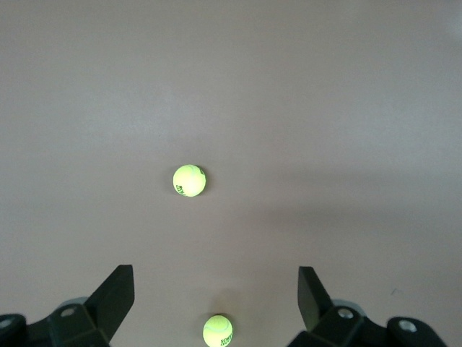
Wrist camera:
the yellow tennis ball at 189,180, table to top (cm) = 5.3
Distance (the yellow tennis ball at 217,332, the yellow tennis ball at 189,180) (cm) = 34.1
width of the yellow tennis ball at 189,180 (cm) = 6.6
